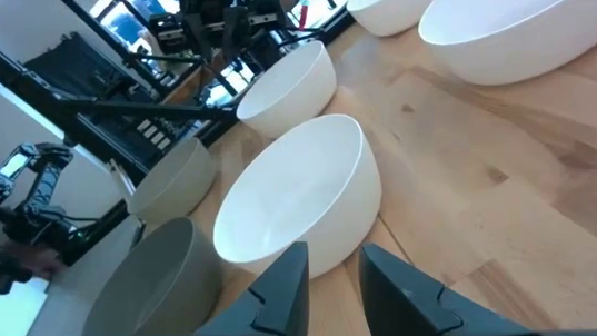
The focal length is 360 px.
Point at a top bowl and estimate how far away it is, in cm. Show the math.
Pixel: (171, 190)
Edge pixels: (141, 220), (208, 152)
Size in the image = √((208 - 141)² + (220 - 152)²) = 95 px
True size ≈ 14.4 cm
Depth = focal length · true size / size in the image = 360 · 14.4 / 95 = 54.6 cm
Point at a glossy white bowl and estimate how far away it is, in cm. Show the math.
Pixel: (288, 97)
Edge pixels: (254, 127), (329, 58)
Size in the image = √((329 - 254)² + (127 - 58)²) = 102 px
True size ≈ 13.8 cm
Depth = focal length · true size / size in the image = 360 · 13.8 / 102 = 48.7 cm
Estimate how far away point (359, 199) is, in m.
0.262
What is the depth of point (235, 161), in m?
0.576
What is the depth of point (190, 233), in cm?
40.4
